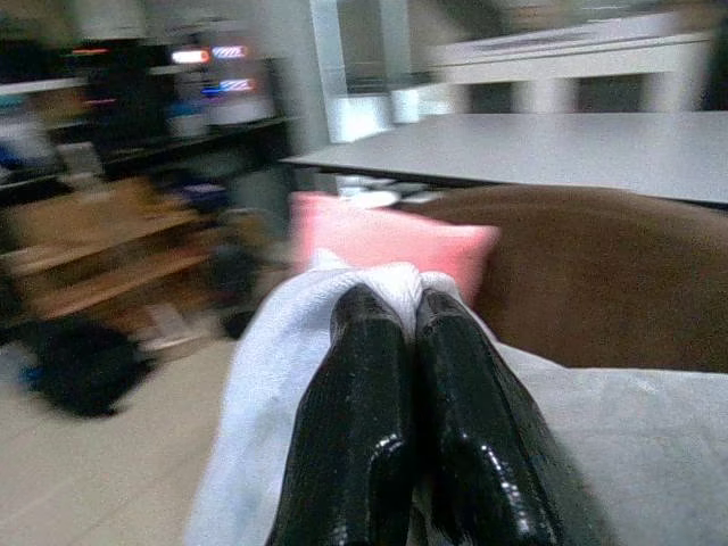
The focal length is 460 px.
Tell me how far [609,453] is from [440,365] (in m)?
0.042

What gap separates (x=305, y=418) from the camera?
6.4cm

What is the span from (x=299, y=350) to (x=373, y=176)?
91.5cm

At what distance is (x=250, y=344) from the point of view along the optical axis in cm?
11.0

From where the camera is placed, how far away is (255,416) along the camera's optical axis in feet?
0.345

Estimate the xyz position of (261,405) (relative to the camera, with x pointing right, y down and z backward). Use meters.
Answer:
(-0.024, 0.031, -0.105)

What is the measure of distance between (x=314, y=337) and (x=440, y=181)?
2.687ft

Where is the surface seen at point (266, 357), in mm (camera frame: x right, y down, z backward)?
(-22, 20, -105)

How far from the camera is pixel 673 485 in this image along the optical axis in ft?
0.263

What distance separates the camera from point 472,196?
2.529 ft

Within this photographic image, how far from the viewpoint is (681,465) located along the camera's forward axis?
0.082 meters

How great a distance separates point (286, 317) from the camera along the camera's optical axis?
10.4 cm

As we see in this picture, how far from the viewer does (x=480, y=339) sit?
73mm

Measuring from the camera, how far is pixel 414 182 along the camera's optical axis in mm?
926

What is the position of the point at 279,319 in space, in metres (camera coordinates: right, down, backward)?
(-0.020, 0.011, -0.105)
